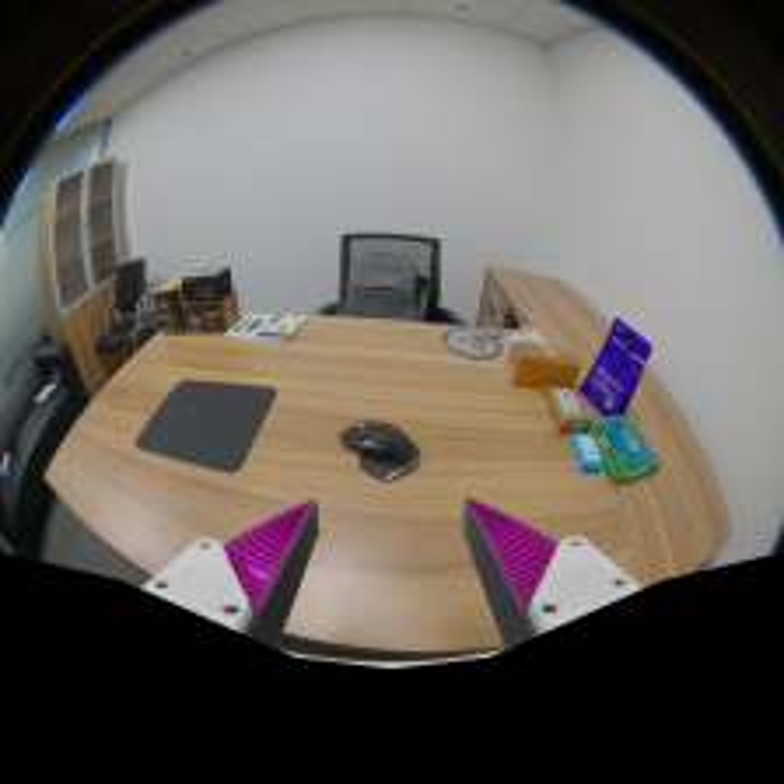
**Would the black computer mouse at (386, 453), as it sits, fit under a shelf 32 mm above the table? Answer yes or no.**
no

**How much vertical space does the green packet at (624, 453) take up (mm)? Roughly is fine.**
38 mm

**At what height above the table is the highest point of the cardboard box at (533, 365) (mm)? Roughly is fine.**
80 mm

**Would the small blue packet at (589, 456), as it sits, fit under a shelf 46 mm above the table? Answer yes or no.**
yes

